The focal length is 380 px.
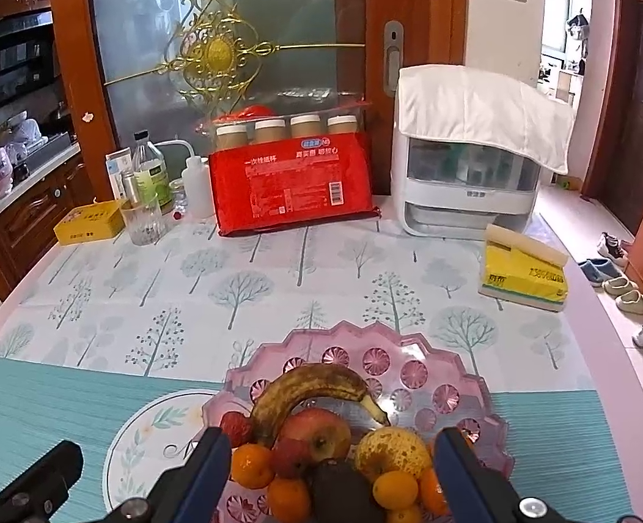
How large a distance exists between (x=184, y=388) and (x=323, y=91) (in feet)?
2.08

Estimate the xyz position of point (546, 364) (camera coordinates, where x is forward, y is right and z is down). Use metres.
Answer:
(0.407, 0.293, 0.121)

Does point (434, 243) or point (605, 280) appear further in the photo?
point (605, 280)

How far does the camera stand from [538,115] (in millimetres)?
489

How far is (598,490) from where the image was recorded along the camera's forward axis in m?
0.26

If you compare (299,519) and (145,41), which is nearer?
(299,519)

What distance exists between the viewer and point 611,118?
2212 mm

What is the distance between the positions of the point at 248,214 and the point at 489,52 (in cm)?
55.8

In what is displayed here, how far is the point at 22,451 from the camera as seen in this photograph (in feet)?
1.05

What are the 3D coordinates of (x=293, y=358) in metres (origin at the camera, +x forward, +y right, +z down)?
(0.372, -0.029, 0.099)

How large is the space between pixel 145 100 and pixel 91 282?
17.42 inches

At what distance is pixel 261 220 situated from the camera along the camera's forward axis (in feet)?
2.16

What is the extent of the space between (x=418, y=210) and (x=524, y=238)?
7.50 inches

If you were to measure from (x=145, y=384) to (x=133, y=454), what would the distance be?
0.10 meters

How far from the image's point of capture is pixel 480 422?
11.55 inches

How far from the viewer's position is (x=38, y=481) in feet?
0.28

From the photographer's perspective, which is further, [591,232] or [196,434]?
[591,232]

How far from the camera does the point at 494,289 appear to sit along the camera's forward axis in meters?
0.51

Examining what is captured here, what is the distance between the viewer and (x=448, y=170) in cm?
57.3

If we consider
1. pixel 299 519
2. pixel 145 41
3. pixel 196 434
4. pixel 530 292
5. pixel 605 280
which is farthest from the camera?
pixel 605 280

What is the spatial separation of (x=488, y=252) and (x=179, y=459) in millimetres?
498

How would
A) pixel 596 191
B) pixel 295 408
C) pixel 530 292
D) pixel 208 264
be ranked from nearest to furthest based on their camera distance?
1. pixel 295 408
2. pixel 530 292
3. pixel 208 264
4. pixel 596 191

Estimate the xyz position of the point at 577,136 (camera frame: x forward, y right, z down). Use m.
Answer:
(2.599, 2.194, -1.226)
